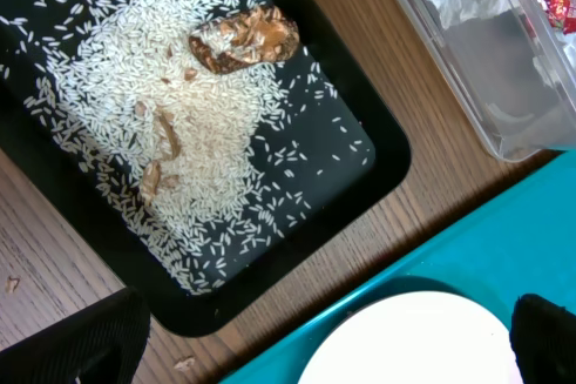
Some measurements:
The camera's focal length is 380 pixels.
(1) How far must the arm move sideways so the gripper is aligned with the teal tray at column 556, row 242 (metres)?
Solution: Close to 0.188 m to the right.
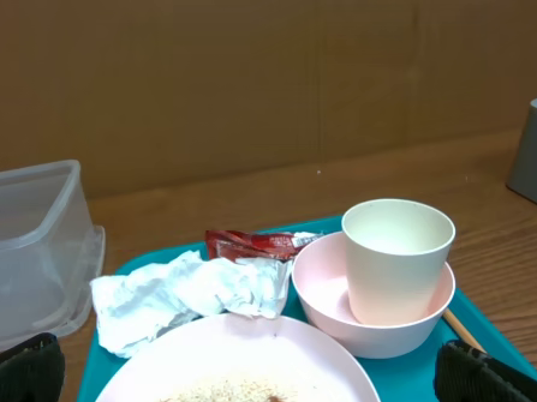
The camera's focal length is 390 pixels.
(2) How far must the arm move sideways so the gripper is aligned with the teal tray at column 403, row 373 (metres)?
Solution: Close to 0.108 m to the right.
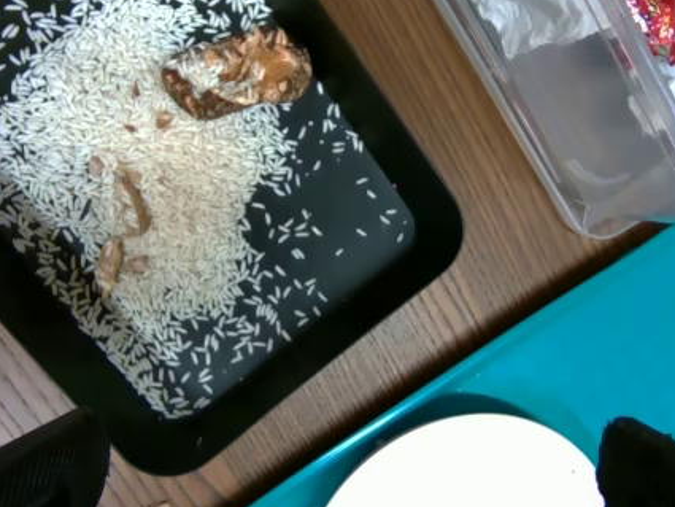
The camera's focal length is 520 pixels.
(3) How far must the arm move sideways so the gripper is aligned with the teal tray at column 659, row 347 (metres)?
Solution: Close to 0.189 m to the right.
